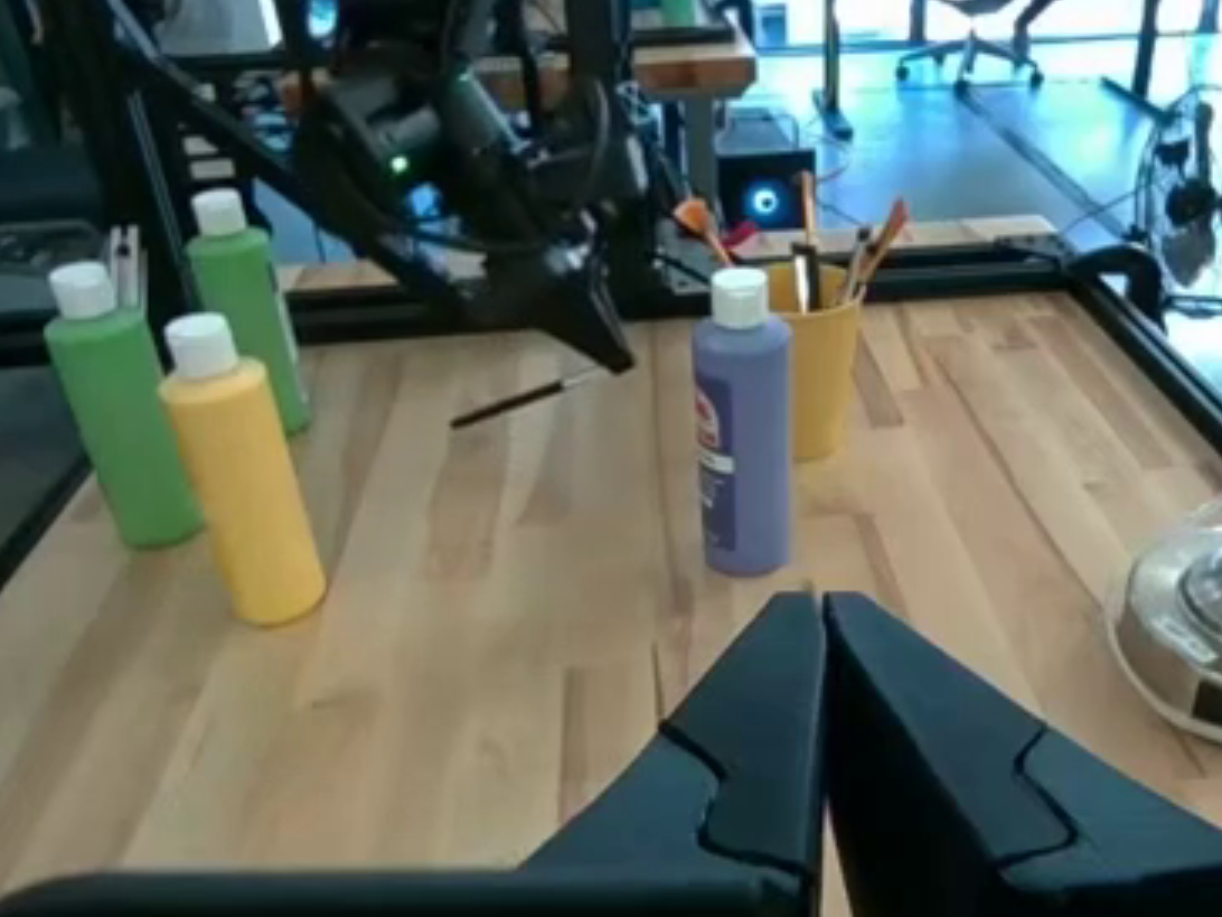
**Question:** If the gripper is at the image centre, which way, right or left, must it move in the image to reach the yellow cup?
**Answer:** right

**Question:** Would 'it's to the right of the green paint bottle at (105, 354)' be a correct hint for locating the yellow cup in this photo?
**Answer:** yes

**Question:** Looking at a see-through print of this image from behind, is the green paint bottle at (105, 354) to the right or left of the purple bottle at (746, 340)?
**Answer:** right

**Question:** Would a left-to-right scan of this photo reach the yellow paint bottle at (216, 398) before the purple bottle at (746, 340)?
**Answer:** yes

